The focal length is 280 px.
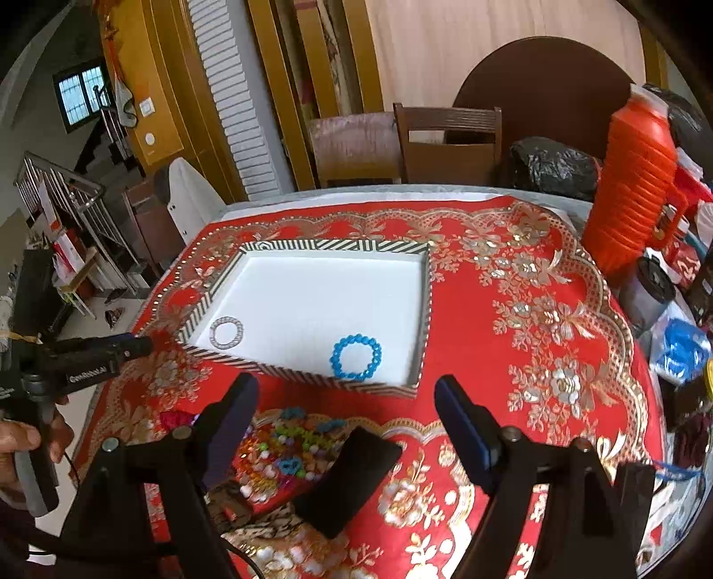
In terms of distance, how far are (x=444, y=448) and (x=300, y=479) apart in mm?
147

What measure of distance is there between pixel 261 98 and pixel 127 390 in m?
1.195

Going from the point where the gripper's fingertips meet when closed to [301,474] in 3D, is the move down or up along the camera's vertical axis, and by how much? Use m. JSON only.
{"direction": "down", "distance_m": 0.130}

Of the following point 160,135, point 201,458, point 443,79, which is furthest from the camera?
point 160,135

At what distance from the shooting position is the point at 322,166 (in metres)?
1.002

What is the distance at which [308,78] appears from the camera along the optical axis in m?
0.872

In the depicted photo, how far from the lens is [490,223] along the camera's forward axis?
459 mm

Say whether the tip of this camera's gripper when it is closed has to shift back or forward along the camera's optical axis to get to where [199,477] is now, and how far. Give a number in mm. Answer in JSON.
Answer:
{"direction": "back", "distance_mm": 69}

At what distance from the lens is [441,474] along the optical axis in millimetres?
212

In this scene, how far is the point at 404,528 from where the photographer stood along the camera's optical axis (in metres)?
0.182

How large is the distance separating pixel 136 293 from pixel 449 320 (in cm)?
253.8

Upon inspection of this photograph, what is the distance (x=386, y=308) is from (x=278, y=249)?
8.88 inches

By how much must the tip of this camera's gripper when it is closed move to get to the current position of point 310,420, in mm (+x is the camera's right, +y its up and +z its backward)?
(-37, -88, -144)

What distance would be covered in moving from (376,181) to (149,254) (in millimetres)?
1101

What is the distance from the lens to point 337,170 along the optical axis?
39.43 inches

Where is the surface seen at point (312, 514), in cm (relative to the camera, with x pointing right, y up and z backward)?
(-2.8, -18.4, -18.7)

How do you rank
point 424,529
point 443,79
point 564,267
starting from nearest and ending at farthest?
point 424,529 → point 564,267 → point 443,79

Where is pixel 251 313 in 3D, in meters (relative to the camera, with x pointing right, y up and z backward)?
(-0.140, -0.014, -0.394)

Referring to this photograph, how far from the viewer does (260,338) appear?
36.0cm

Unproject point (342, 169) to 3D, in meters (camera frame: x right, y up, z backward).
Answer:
(-0.009, 0.541, -0.995)

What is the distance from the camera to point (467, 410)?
0.285 ft

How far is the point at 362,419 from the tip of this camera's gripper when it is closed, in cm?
16.2

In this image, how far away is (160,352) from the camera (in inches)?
14.82

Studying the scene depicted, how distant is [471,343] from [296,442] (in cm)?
23.1

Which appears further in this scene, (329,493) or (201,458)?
(329,493)

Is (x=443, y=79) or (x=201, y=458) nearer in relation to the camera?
(x=201, y=458)

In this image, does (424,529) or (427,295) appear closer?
(424,529)
